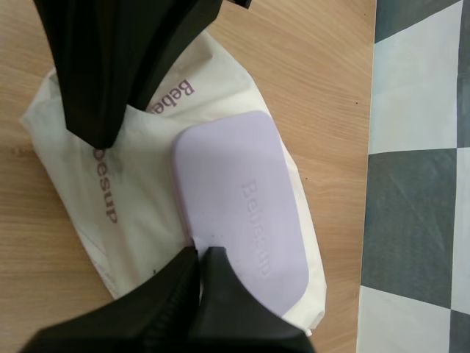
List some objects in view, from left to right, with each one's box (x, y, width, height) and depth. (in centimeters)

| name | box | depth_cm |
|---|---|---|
| white wet wipes pack | [22, 32, 304, 297] | 12.0 |
| checkered mat | [358, 0, 112, 353] | 28.6 |

